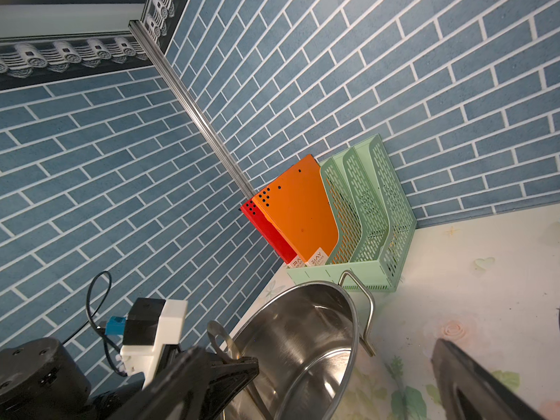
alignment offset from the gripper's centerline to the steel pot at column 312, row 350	7 mm to the left, then 356 mm down
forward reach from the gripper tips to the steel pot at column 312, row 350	256 mm
